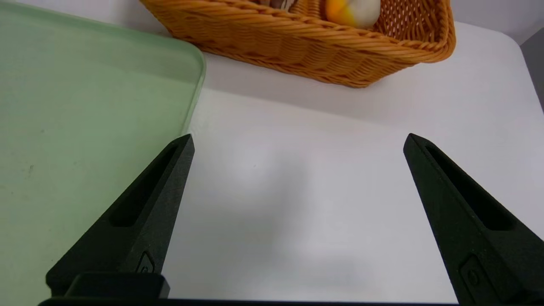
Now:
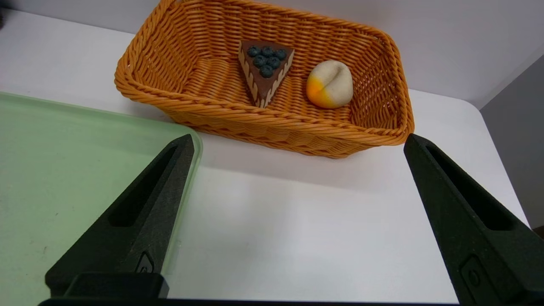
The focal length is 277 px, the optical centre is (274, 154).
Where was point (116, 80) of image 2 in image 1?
out of view
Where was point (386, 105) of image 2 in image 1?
[420, 22]
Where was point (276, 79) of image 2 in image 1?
out of view
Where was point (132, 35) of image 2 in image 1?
out of view
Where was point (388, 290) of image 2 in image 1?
[407, 226]
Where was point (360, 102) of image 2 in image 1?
[386, 24]
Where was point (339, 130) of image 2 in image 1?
[368, 40]
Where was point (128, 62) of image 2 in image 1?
out of view
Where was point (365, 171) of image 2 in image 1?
[388, 103]
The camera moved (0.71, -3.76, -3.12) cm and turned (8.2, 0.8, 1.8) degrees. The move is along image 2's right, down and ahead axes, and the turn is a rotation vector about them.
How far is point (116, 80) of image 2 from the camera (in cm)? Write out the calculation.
In image 1: out of view, so can't triangulate
Depth ~ 25.1 cm
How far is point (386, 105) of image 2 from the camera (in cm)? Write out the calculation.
In image 1: (420, 22)
Lens distortion: small
Corrected for the turn = (420, 22) rotated by (-8.2, -0.8, -1.8) degrees = (404, 64)
Shift in y = 64 - 105 = -41 px
Pixels from centre = 64 - 154 = -90 px
Depth = (focal length * move down - pixels from centre * move ahead) / shift = (277 * (-3.76) - (-90) * (-3.12)) / (-41) = (-1041.52 - 280.8) / (-41) = -1322.32 / (-41) = 32.3 cm
